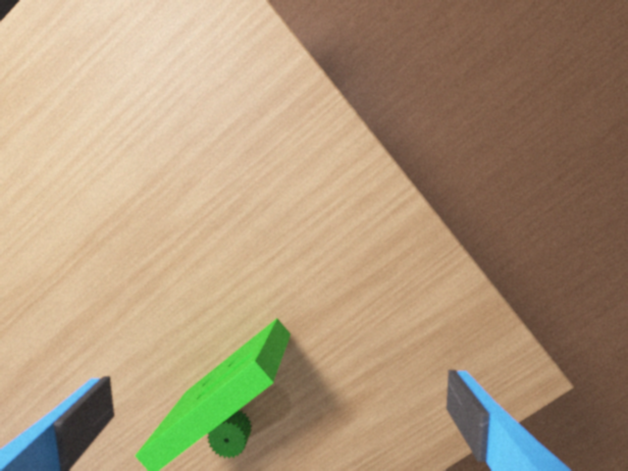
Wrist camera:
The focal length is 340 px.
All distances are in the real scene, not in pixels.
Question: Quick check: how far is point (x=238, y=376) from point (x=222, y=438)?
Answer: 0.13 metres.

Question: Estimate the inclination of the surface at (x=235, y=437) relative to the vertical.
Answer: 89°.

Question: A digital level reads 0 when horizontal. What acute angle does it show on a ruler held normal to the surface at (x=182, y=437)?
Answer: 90°.

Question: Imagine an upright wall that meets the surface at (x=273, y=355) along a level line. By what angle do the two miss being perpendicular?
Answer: 90°.

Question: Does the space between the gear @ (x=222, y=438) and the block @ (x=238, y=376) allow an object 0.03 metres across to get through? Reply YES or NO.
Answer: NO.

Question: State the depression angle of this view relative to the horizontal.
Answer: 82°.

